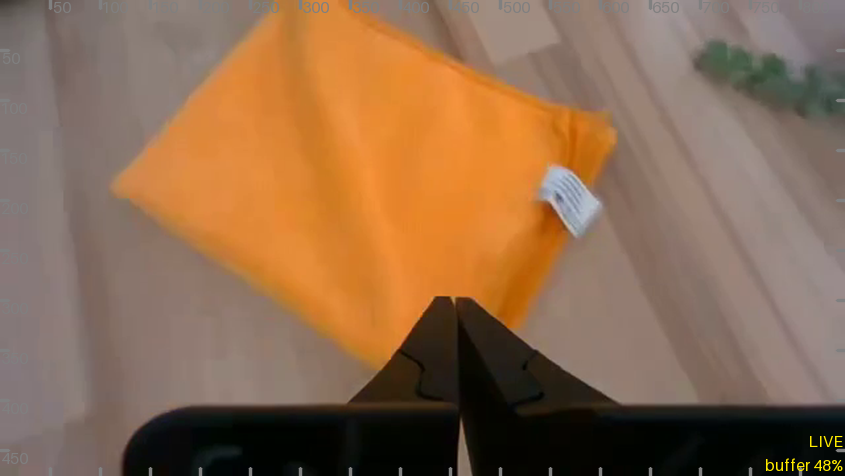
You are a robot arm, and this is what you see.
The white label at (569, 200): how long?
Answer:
about 3.1 cm
